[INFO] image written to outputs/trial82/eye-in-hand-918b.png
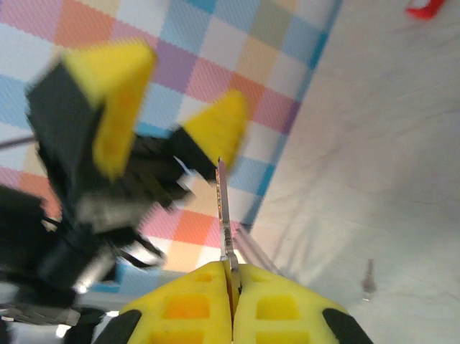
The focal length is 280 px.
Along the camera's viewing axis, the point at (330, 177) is 19.7 inches out.
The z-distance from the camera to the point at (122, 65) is 4.8 inches.
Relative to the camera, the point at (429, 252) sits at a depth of 12.8 inches.
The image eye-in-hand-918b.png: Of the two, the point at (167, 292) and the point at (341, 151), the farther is the point at (341, 151).
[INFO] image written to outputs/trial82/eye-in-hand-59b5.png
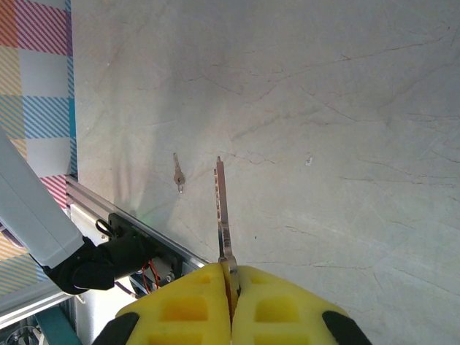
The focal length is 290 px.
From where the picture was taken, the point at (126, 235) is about 18.4 inches away.
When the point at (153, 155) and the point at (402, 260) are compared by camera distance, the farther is the point at (153, 155).
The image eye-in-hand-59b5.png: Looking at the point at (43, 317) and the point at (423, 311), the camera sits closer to the point at (423, 311).
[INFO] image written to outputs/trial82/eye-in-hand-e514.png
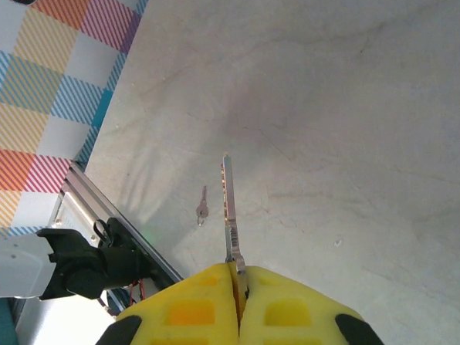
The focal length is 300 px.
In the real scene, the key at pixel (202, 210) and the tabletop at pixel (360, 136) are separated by 8.9 inches, point to point.
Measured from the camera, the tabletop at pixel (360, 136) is 12.1 inches away.
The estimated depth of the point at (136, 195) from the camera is 20.4 inches.
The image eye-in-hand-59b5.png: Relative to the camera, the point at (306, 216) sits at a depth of 10.9 inches.
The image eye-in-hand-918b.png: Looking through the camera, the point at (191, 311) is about 2.8 inches away.
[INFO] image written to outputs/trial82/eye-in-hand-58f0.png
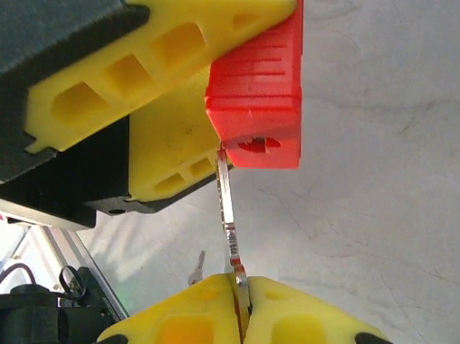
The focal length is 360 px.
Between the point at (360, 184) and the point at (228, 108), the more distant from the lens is the point at (360, 184).
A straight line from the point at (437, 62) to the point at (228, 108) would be 13.1 inches long.
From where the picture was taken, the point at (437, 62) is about 12.9 inches away.
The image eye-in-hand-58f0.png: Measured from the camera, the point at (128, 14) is 2.3 inches away.
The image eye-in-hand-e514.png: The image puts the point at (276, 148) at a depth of 14.4 inches.
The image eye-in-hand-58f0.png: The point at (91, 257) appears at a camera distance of 21.1 inches.
